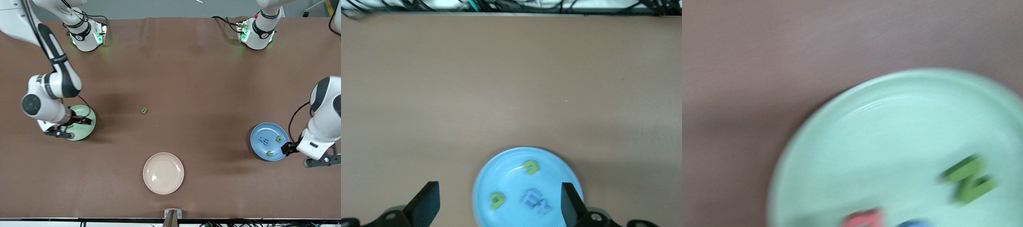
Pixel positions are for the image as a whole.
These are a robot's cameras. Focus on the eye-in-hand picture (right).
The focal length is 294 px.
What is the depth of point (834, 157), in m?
0.216
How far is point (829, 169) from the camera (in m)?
0.219
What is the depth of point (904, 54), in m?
0.202
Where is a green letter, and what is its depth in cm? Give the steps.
Pixel: (969, 179)
Endpoints: (959, 162), (979, 197)
Size in the image = sqrt((979 - 959)^2 + (197 - 162)^2) = 40 px
Actual size ≈ 3.1 cm
Depth = focal length * actual size / size in the image = 294 * 3.1 / 40 = 22.8 cm
